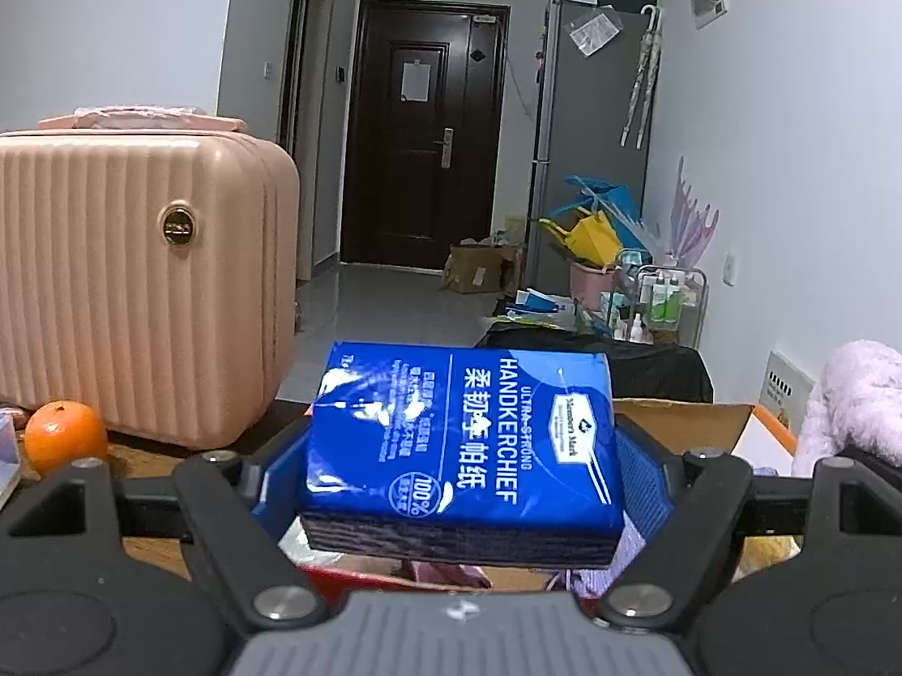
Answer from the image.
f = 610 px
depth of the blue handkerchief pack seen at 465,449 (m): 0.13
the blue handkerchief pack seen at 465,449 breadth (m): 0.07
